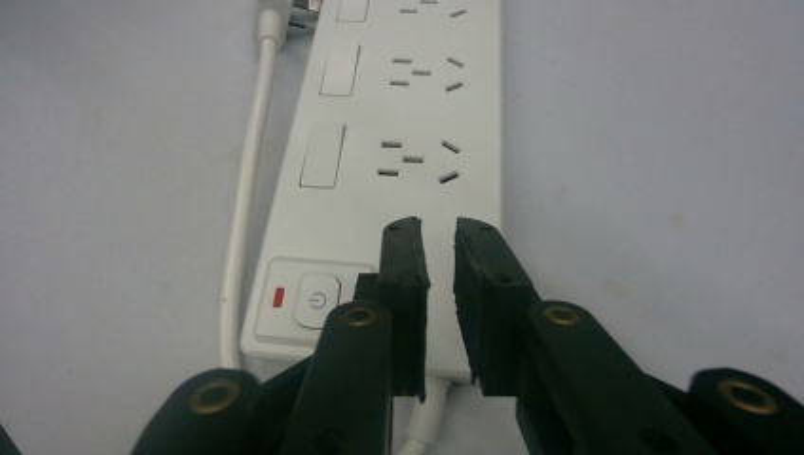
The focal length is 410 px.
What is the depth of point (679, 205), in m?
0.17
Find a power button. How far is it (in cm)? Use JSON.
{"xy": [319, 289], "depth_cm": 14.0}
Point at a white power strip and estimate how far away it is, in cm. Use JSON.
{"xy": [395, 148], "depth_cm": 16.3}
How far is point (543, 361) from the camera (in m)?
0.07
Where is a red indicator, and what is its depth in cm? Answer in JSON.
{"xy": [279, 289], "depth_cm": 14.1}
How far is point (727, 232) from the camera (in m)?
0.17
